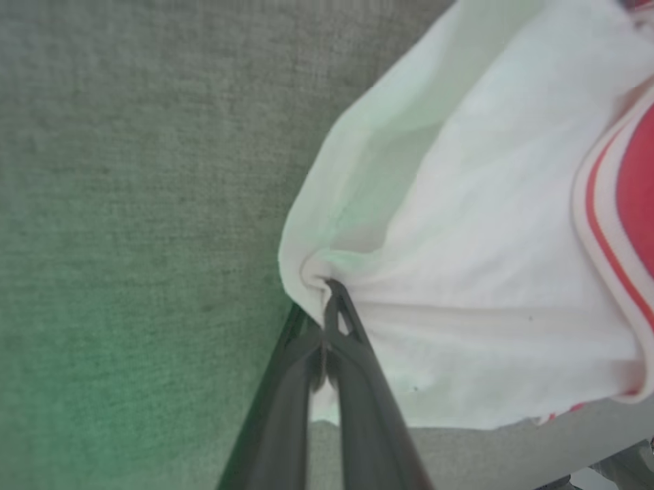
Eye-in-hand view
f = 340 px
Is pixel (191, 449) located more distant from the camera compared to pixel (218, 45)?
yes

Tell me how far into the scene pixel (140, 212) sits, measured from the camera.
about 7.9 centimetres

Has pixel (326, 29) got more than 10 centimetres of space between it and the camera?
no

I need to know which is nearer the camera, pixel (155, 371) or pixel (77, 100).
pixel (77, 100)

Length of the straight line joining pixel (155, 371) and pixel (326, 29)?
about 9.8 centimetres

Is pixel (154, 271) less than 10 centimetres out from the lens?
yes

